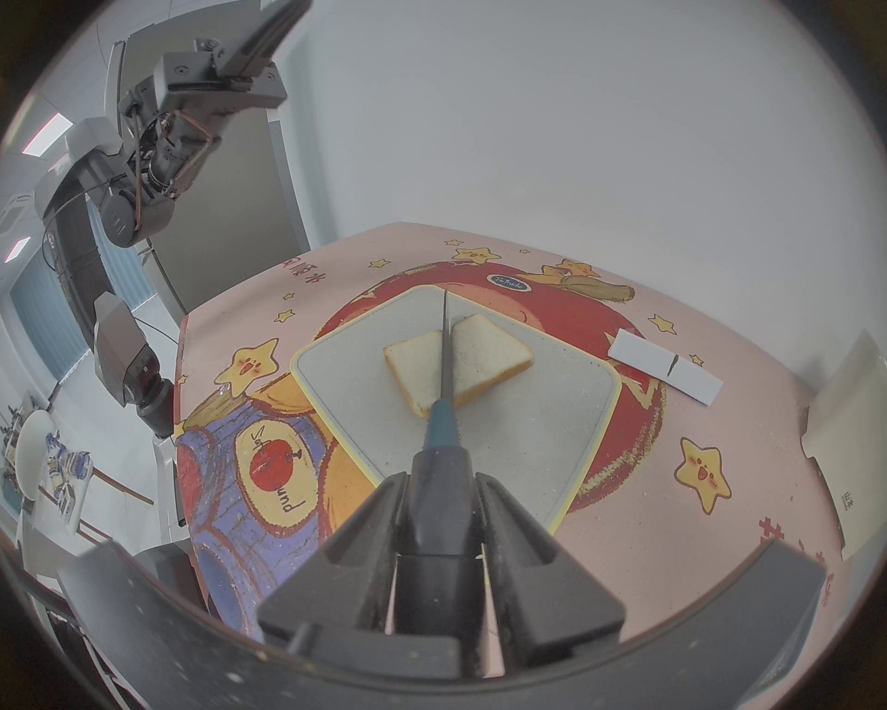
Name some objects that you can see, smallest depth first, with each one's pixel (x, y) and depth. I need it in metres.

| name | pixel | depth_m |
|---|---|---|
| gray cutting board | [539, 431] | 0.152 |
| white rectangular block | [638, 352] | 0.181 |
| white bread slice | [486, 355] | 0.193 |

